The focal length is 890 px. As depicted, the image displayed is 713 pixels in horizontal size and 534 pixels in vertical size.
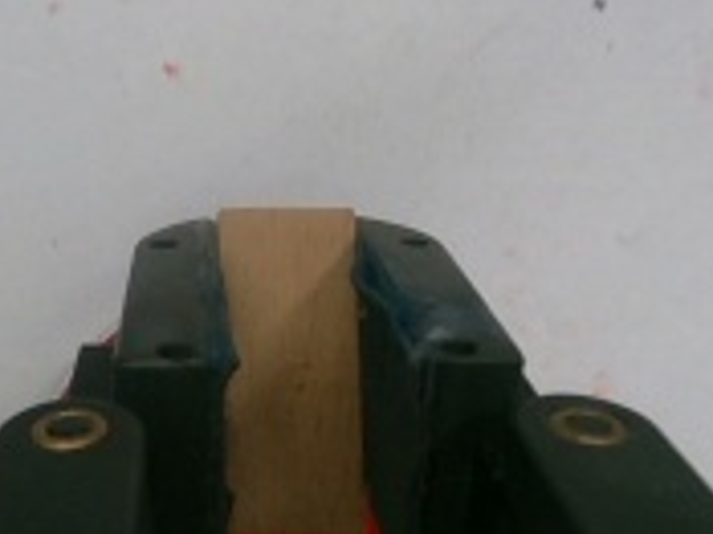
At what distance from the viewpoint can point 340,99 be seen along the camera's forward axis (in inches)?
7.48

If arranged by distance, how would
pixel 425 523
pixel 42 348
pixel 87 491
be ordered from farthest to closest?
pixel 42 348
pixel 425 523
pixel 87 491

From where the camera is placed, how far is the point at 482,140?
0.618ft

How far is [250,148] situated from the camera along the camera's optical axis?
0.606 ft

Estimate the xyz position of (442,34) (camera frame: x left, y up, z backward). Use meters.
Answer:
(-0.017, 0.049, -0.197)

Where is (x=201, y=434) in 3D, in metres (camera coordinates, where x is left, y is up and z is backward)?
(0.015, -0.016, -0.082)

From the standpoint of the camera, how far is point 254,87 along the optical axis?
0.624ft

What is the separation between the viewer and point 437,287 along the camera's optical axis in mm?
98

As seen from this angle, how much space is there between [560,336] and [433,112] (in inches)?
2.09

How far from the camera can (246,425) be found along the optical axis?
0.333ft

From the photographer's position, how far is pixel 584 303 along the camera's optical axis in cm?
17.6

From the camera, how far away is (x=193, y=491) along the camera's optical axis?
8.2 cm

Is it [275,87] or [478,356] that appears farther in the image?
[275,87]

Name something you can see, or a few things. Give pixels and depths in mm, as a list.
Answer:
- small wooden block (295,364): 104 mm

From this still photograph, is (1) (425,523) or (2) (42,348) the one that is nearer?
(1) (425,523)

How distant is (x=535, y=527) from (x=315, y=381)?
3.6cm

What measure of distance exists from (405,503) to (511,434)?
14 millimetres

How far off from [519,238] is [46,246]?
3.72 inches
